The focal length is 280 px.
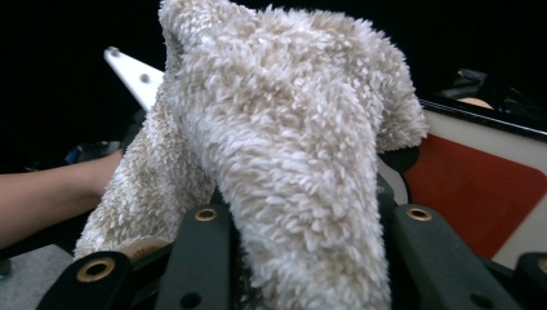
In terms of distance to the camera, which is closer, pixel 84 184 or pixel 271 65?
pixel 271 65

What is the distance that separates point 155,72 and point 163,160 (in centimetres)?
13.3

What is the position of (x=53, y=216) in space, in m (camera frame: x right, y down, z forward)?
(-0.262, 0.074, 0.332)

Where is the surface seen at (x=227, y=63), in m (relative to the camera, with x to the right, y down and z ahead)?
(-0.013, -0.026, 0.080)

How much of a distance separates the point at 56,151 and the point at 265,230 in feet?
5.153

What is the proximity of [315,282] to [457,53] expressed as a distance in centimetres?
144.6

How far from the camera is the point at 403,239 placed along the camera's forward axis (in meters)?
0.068

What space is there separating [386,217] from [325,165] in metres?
0.026

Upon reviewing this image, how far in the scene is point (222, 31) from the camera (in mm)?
86

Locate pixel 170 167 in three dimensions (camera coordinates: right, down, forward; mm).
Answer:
(-37, 5, 103)

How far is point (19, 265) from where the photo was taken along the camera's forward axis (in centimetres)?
119.1

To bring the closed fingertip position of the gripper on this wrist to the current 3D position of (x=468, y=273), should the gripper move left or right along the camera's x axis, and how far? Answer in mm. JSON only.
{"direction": "right", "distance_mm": 30}

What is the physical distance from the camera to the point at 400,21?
1.046 meters

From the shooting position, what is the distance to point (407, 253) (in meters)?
0.064

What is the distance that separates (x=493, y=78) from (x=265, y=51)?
5.282 feet

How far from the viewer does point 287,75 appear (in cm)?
7.9

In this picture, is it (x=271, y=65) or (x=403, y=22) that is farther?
(x=403, y=22)

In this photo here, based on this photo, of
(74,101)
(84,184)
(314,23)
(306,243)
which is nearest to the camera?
(306,243)

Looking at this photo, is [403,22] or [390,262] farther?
[403,22]

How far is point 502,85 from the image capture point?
127.0 centimetres

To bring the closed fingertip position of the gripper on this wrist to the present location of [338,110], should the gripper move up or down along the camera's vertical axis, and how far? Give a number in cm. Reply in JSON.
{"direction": "up", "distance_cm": 1.9}

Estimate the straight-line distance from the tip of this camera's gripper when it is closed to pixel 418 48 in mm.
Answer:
1263

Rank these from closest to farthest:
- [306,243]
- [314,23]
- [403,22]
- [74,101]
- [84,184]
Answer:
[306,243], [314,23], [84,184], [403,22], [74,101]

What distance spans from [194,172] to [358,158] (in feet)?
0.189

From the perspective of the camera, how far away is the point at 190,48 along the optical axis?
89mm

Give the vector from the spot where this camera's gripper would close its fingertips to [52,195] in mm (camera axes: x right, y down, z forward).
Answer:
(-263, 41, 207)

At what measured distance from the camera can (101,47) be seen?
3.432 feet
